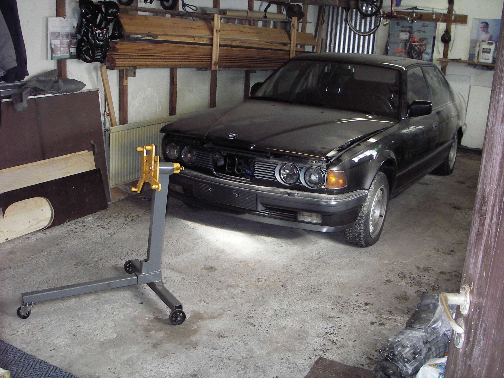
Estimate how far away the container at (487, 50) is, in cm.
754.3
